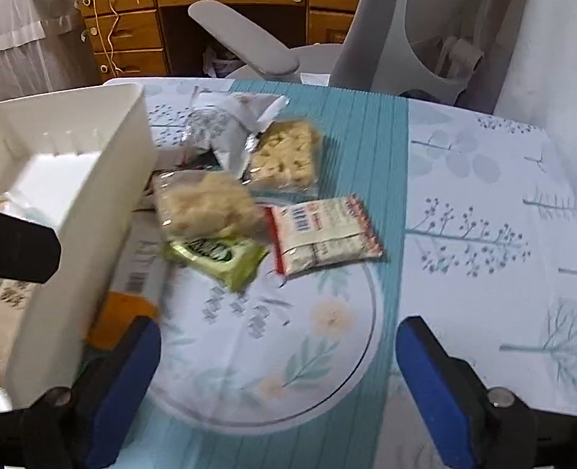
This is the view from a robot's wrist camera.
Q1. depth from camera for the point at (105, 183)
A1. about 261 mm

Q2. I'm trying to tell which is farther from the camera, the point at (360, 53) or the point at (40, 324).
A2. the point at (360, 53)

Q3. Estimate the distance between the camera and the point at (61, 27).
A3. about 1055 mm

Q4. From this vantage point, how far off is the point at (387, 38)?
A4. about 431 mm

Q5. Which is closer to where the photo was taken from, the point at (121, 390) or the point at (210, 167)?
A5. the point at (121, 390)

